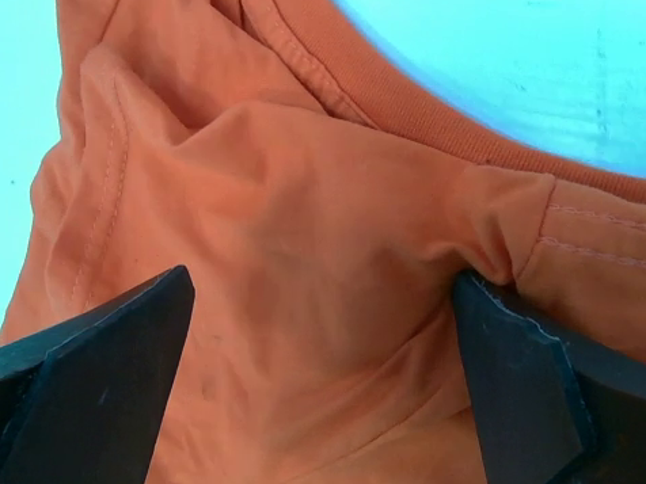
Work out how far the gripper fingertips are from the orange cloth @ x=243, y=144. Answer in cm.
It measures 5.0 cm.
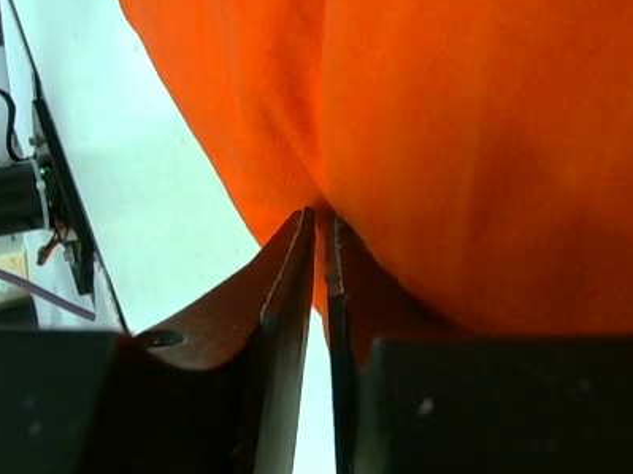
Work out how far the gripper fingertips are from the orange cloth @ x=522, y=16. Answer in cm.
It measures 6.9 cm.
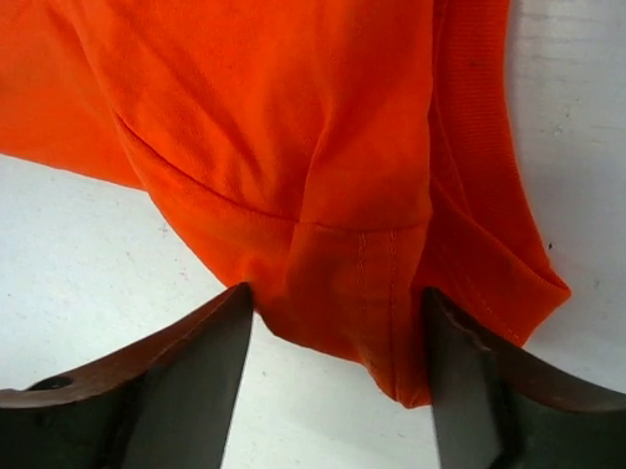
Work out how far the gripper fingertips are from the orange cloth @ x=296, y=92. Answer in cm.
It measures 6.1 cm.
